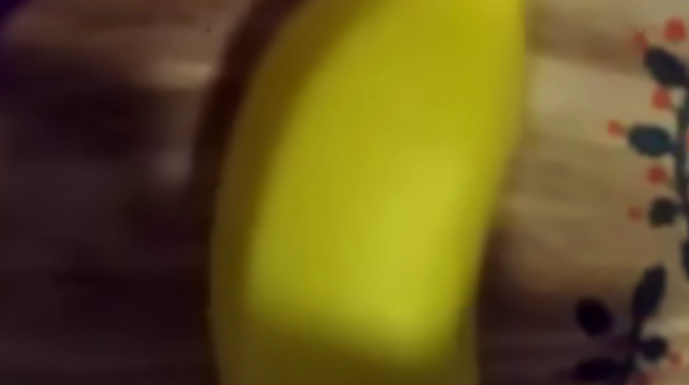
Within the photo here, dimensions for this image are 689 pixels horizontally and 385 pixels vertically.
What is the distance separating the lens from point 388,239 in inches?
4.42

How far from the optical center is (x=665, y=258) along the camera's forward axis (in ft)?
0.49

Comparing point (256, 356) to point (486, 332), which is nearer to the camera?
point (256, 356)

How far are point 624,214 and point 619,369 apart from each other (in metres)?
0.03

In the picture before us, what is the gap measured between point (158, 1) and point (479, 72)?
0.05 meters

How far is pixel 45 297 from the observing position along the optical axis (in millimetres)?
136

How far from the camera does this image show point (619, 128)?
14.1 cm

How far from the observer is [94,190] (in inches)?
5.24

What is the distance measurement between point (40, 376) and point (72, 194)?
0.098ft

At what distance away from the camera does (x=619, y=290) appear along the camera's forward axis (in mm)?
151

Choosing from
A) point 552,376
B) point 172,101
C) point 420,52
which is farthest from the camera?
point 552,376

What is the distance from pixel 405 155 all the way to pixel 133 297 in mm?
52

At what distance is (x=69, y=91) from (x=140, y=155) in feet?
0.04

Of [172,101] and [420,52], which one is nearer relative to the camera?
[420,52]

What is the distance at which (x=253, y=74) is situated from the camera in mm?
133

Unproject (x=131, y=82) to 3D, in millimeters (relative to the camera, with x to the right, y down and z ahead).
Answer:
(-30, -16, 129)

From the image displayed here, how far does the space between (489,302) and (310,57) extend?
0.175 ft

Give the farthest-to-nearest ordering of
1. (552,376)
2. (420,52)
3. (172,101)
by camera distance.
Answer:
(552,376) > (172,101) > (420,52)

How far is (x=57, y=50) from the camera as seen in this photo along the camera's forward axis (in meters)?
0.13

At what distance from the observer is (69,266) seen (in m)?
0.14

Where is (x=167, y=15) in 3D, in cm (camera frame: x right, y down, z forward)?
(-2.4, -2.5, 12.9)

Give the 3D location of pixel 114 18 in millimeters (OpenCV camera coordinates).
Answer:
(-32, -24, 127)
